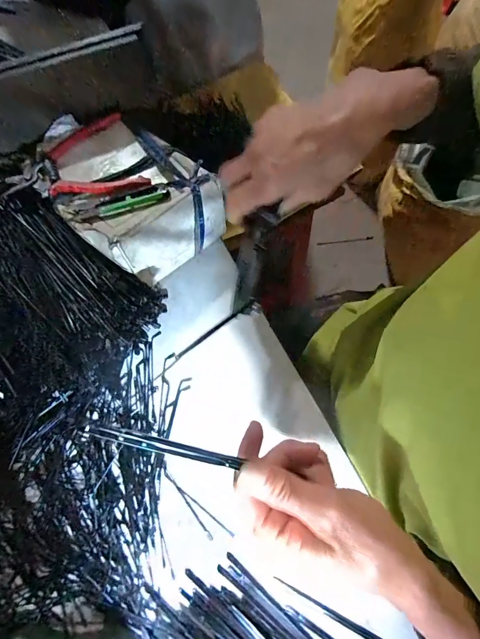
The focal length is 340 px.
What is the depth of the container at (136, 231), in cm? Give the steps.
Edges: (67, 149), (208, 246)
Real size ≈ 18.5 cm
Size in pixels = sqrt((208 - 67)^2 + (246 - 149)^2) = 171 px
Depth = focal length * real size / size in pixels = 340 * 18.5 / 171 = 36.8 cm
